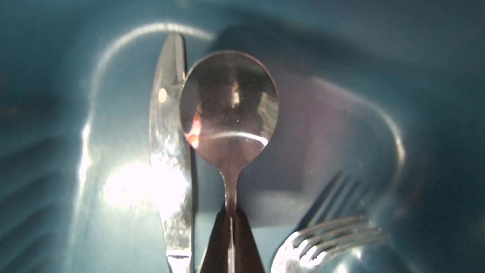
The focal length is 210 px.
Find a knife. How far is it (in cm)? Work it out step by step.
Location: (169, 151)
Edges: (151, 165), (193, 162)
Apparent size = √((193 - 151)² + (165 - 162)²) = 42 px
Real size ≈ 1.8 cm
Distance from the camera = focal length · real size / apparent size = 210 · 1.8 / 42 = 9.0 cm
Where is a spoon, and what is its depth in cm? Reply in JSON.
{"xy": [229, 100], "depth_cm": 7.5}
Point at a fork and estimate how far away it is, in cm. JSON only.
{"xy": [316, 246], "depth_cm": 9.6}
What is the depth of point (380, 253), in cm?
9.9
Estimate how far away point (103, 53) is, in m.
0.07
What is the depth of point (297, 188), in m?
0.09
